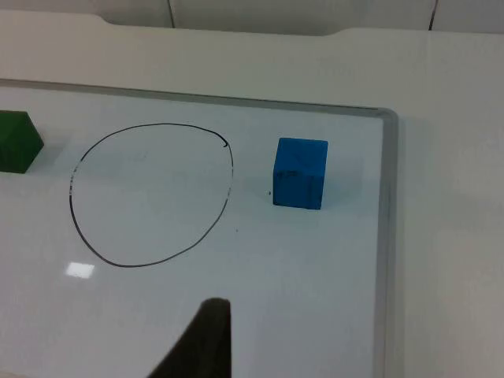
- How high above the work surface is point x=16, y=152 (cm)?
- 2.9 cm
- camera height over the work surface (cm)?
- 37.0 cm
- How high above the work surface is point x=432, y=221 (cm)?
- 0.0 cm
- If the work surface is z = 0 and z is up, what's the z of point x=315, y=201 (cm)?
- 1.7 cm
